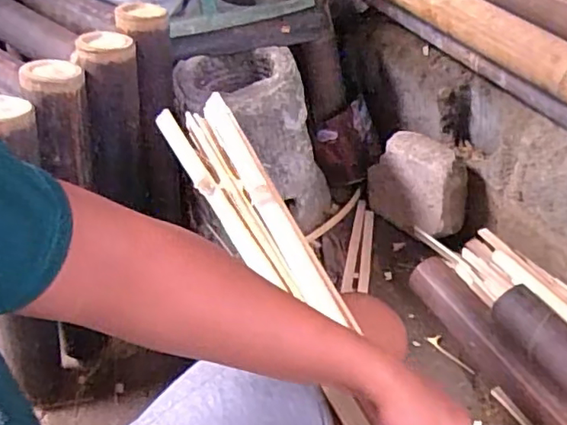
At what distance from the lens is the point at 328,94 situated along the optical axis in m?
1.10

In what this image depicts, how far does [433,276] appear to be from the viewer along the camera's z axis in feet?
3.20

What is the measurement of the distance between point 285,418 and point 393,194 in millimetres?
628

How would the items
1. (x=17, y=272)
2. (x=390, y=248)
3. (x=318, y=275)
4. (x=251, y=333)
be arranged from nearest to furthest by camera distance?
1. (x=17, y=272)
2. (x=251, y=333)
3. (x=318, y=275)
4. (x=390, y=248)

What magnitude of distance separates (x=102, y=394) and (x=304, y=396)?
544mm

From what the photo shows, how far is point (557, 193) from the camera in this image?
2.847 ft

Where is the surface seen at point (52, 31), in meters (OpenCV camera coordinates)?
(-0.342, -0.270, 0.869)

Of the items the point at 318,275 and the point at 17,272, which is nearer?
the point at 17,272

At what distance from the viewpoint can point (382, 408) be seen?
474 millimetres

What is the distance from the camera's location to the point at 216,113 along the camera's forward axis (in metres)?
0.68

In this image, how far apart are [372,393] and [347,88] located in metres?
0.74

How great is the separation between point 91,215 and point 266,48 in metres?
0.66

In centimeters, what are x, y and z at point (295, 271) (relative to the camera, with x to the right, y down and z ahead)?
(1.3, 6.2, 61.7)

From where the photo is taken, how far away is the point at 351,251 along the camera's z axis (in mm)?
1140

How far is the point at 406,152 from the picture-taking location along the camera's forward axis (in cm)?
100.4

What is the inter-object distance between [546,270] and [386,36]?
518 millimetres

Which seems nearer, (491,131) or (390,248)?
(491,131)

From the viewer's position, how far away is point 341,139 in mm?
1112

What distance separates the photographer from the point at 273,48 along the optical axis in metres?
0.99

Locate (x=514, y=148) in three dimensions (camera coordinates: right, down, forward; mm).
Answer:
(375, -103, 909)

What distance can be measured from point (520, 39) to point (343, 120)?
1.324 feet

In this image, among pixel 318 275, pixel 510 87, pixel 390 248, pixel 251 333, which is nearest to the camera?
pixel 251 333
